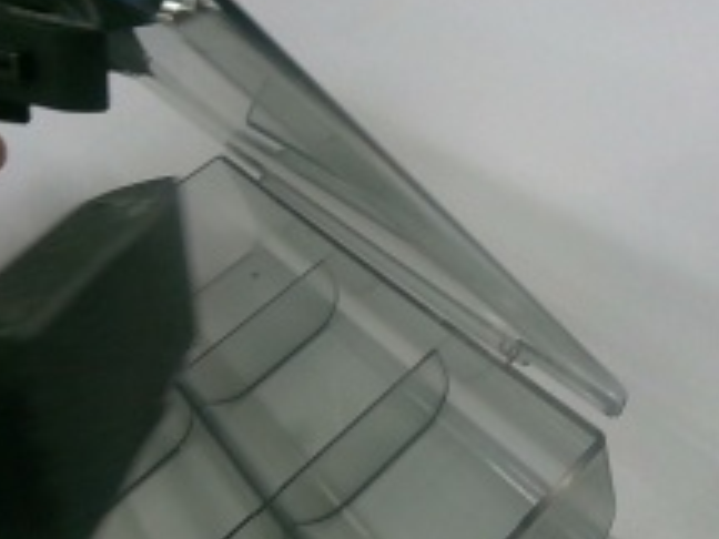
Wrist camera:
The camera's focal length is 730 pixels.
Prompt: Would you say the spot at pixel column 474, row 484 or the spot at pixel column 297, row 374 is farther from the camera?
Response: the spot at pixel column 297, row 374

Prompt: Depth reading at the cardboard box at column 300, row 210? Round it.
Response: I can't spot any cardboard box.

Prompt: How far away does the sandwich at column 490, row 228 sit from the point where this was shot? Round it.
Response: I don't see a sandwich.

